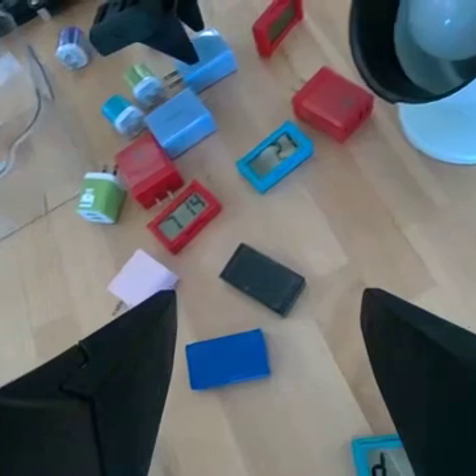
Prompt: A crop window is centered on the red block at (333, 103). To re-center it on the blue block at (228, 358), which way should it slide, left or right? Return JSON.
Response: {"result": "left"}

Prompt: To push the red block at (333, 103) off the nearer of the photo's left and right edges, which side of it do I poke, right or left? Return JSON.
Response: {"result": "left"}

